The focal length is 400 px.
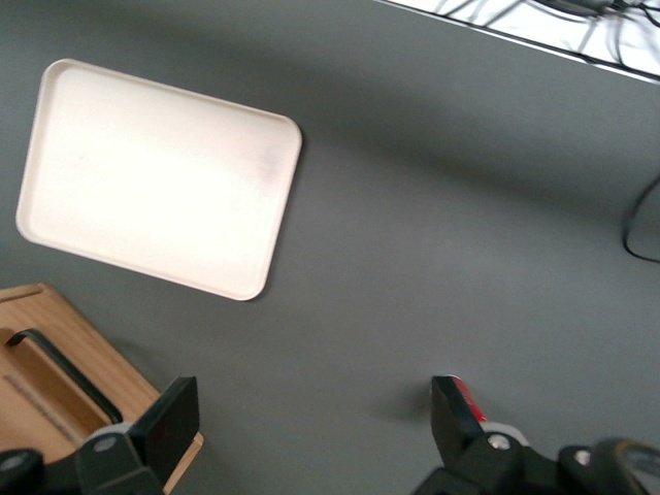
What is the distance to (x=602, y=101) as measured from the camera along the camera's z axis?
536 mm

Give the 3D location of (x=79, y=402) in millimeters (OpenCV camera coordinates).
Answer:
(-309, 188, 476)

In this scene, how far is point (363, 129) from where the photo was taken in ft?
1.815

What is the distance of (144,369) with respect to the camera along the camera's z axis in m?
0.600

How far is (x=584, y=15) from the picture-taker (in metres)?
0.529

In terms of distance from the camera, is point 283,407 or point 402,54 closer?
point 402,54

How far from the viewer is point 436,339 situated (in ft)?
1.888

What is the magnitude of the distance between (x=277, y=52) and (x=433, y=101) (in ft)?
0.743

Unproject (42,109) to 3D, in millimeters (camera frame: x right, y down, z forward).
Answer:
(-423, -200, 570)

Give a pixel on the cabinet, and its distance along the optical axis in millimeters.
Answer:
(41, 413), 431 millimeters

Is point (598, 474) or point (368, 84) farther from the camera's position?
point (368, 84)

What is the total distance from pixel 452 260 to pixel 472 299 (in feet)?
0.211

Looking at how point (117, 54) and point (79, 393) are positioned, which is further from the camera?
point (117, 54)

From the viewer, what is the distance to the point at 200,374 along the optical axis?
1.958 ft

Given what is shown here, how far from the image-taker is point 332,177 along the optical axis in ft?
1.842

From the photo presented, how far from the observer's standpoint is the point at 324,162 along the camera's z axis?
0.560 m

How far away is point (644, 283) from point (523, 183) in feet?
0.732

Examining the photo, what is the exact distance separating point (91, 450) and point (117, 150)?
57.5 centimetres
